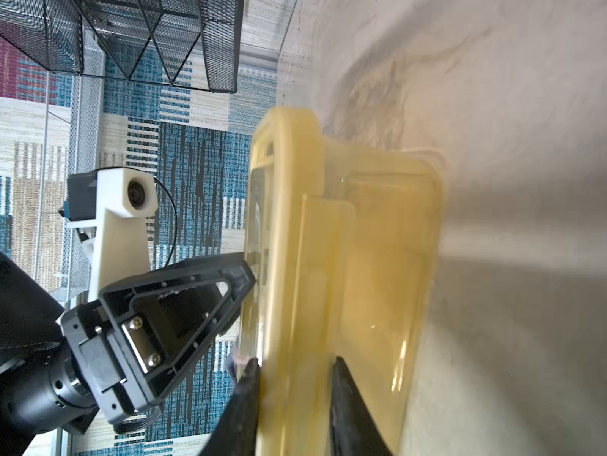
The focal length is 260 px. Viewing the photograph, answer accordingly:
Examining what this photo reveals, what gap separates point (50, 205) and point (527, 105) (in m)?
0.714

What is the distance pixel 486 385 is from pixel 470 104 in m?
0.092

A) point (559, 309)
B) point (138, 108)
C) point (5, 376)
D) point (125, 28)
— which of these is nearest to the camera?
point (559, 309)

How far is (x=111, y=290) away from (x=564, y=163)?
0.197m

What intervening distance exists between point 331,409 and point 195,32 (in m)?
0.576

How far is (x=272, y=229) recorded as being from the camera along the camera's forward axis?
0.271 ft

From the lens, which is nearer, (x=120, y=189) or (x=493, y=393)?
(x=493, y=393)

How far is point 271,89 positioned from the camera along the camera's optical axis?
61.5 cm

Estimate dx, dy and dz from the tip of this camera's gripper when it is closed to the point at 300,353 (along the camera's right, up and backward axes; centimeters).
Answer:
(0.2, 1.1, 1.1)

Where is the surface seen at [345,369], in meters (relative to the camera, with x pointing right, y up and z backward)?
(0.014, -0.044, -0.086)

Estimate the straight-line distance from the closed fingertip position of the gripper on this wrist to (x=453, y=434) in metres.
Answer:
0.063

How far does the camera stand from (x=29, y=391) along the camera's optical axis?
0.166m

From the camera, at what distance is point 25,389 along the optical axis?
0.542ft

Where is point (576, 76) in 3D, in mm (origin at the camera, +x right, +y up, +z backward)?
(69, 36, -67)

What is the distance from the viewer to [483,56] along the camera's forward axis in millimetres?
92

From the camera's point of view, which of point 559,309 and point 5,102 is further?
point 5,102

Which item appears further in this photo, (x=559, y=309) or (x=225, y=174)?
(x=225, y=174)

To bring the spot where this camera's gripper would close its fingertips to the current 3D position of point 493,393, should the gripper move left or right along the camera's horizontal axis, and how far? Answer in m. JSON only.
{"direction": "right", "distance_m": 0.064}

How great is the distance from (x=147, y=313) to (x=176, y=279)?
0.026 metres

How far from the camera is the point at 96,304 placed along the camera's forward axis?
0.150 metres

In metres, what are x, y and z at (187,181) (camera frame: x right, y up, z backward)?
(-0.266, 0.099, -0.572)

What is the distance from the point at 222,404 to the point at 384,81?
0.721m

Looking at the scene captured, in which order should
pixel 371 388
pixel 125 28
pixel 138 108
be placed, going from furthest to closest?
1. pixel 138 108
2. pixel 125 28
3. pixel 371 388

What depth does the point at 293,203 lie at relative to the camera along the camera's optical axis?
8.0 cm

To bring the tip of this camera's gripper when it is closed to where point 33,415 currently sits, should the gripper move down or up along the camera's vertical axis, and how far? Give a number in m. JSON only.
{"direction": "down", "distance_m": 0.069}

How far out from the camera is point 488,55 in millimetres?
90

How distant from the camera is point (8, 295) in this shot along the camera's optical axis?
172mm
